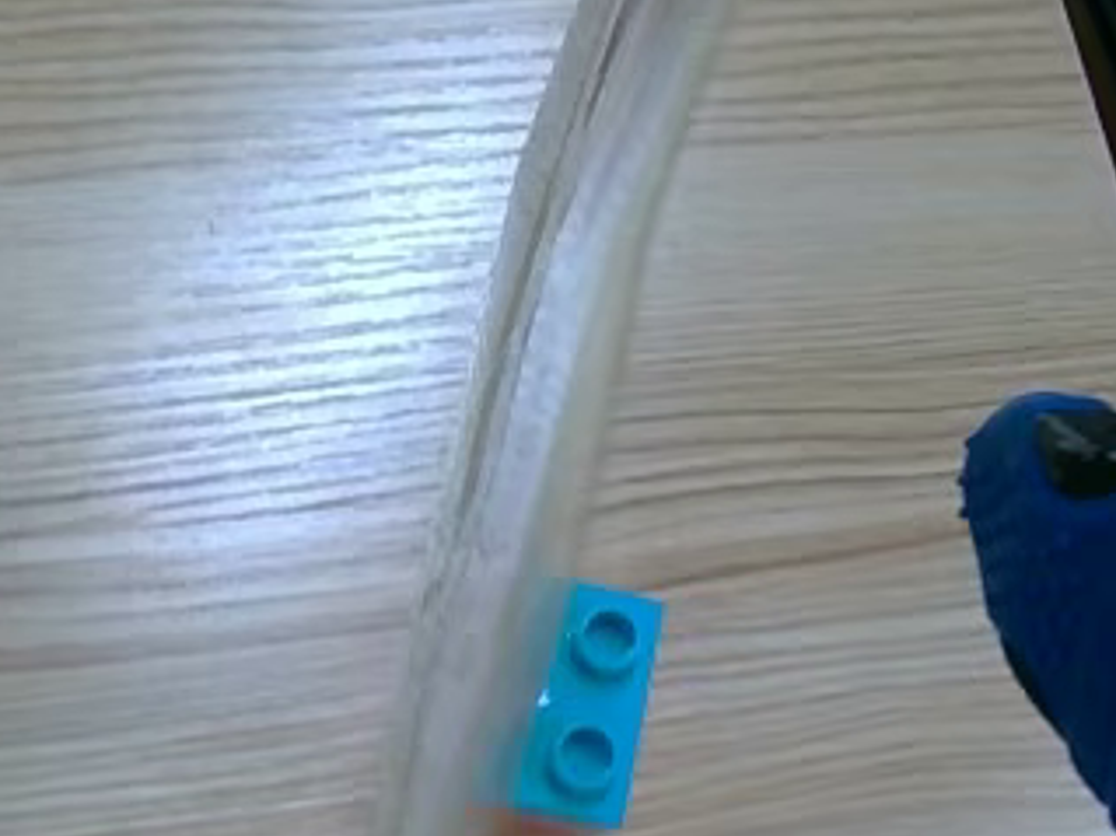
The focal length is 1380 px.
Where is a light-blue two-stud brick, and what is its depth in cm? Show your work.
Position in the image: (585, 711)
Endpoints: (560, 819), (606, 590)
Apparent span = √((606 − 560)² + (819 − 590)²) = 234 px
Real span ≈ 3.2 cm
Distance = focal length × real span / apparent span = 1380 × 3.2 / 234 = 18.9 cm
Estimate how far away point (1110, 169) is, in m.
0.295
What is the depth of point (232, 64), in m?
0.256
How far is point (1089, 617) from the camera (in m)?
0.101
